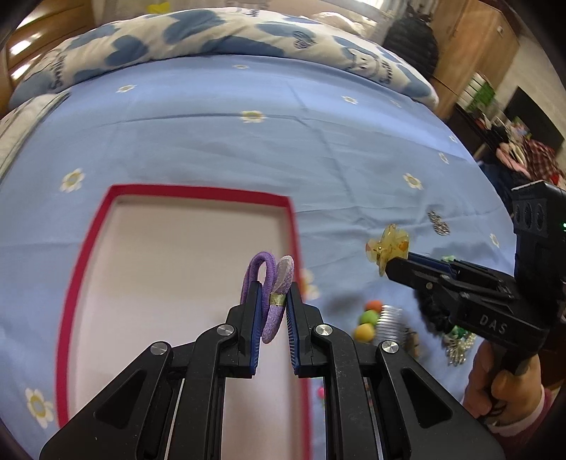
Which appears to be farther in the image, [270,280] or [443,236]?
[443,236]

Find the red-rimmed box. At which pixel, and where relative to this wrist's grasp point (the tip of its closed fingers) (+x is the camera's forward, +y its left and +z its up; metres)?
[184,191], offset (0.090, 0.096, 0.080)

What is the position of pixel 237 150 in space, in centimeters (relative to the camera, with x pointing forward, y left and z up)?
(29.4, 5.1, 11.8)

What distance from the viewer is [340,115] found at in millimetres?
425

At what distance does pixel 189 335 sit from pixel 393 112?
0.796 meters

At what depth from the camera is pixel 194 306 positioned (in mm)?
178

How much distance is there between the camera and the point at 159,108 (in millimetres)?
322

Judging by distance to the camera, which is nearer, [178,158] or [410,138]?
[178,158]

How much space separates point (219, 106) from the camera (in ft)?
1.149

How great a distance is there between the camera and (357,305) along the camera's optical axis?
0.681ft

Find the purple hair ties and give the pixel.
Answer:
(271, 282)

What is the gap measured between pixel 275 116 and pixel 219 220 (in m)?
0.247

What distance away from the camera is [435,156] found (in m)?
0.480

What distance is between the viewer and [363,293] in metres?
0.216

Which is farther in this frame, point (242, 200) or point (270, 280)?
point (242, 200)

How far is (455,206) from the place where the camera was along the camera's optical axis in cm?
36.9

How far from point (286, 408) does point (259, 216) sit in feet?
0.649

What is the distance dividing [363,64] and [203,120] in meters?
0.732

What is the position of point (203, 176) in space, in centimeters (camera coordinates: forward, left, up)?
(25.8, 8.8, 7.1)
